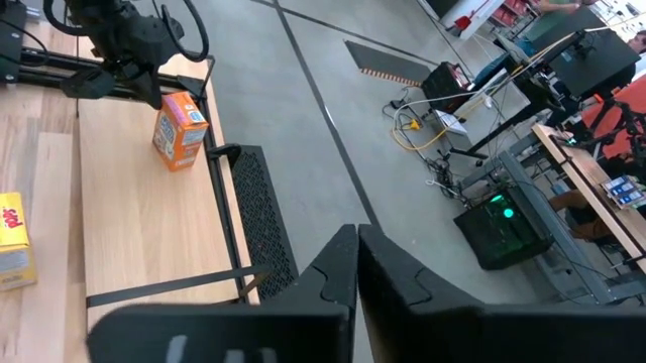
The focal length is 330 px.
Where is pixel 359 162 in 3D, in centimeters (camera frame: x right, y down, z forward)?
(23.6, -16.2, 237.5)

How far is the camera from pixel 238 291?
1.749 feet

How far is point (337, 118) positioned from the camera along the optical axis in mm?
2537

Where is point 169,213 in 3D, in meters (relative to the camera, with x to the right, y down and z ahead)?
(-0.258, 0.046, 0.532)

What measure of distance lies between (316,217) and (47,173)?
144.1 cm

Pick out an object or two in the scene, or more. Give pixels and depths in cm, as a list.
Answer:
- board [142, 222]: 50.4 cm
- box [180, 132]: 50.9 cm

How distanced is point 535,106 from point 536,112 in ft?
0.160

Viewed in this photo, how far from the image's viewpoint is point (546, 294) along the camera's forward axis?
8.793ft

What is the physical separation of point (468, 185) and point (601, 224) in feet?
3.033

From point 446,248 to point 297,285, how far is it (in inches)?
97.34

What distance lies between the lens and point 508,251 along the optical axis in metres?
2.287

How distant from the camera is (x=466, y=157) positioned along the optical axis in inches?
126.80

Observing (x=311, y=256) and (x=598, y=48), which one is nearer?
(x=311, y=256)

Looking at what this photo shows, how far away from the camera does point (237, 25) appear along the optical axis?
254.7cm

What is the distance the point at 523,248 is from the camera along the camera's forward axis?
222.5cm

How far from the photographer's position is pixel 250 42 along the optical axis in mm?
2514

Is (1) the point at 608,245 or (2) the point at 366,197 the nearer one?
(2) the point at 366,197
